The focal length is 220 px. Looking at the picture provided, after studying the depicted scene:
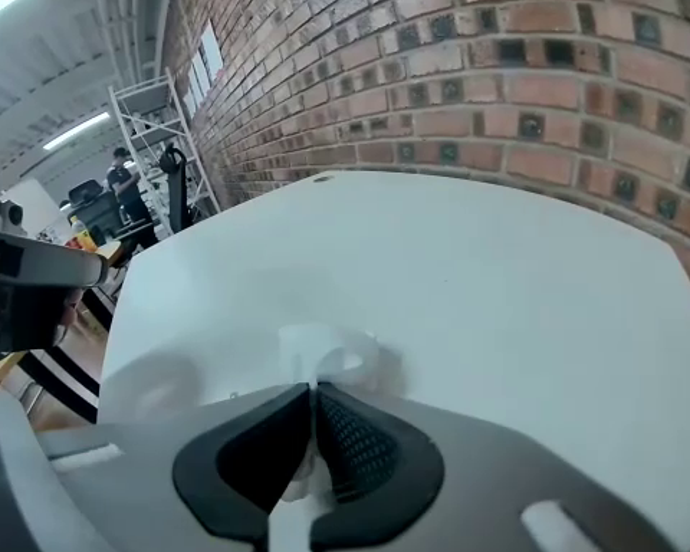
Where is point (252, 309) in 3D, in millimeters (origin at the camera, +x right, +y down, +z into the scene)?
(-82, 31, 180)

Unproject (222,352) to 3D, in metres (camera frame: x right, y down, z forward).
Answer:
(-0.093, 0.060, 0.143)

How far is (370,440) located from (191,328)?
0.590ft

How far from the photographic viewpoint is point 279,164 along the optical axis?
0.86 meters

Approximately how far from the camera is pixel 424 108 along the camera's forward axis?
0.37 m

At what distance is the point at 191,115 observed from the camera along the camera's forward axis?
4.665ft

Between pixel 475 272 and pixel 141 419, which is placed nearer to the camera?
pixel 141 419

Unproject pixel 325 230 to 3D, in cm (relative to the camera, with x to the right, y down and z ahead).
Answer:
(-2.6, -6.2, 28.8)

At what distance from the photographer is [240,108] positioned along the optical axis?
82.7 centimetres

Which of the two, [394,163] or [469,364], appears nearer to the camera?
[469,364]

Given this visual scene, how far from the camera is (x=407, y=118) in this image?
407 millimetres

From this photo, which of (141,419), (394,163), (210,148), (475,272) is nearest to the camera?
(141,419)

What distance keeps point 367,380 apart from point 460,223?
0.743 ft

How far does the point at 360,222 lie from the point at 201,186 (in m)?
2.56

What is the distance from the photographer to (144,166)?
158.1 cm

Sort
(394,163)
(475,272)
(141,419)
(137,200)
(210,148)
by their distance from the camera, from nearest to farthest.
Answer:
1. (141,419)
2. (475,272)
3. (394,163)
4. (210,148)
5. (137,200)

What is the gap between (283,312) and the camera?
0.567 feet

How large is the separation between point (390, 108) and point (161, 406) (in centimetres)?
61.7

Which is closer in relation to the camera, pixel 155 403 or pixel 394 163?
pixel 155 403

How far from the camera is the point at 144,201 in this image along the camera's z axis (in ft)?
7.01

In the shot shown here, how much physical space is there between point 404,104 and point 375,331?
485 millimetres

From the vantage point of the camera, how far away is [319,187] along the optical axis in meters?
0.49

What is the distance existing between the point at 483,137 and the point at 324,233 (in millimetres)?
349
